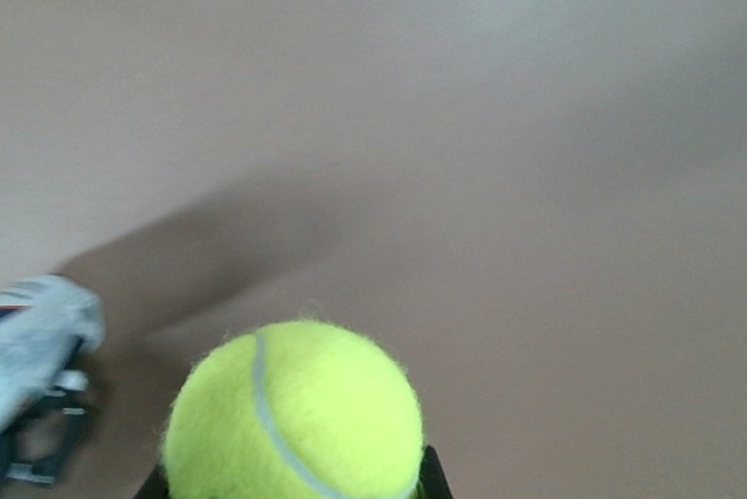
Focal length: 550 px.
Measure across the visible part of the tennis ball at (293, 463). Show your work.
Physical size ≈ 6.2 cm
Edges: (164, 463), (419, 463)
Size in pixels = 419 − 164 = 255 px
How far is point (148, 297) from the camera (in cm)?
42.8
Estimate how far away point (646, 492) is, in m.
0.460
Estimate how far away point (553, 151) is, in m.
0.382
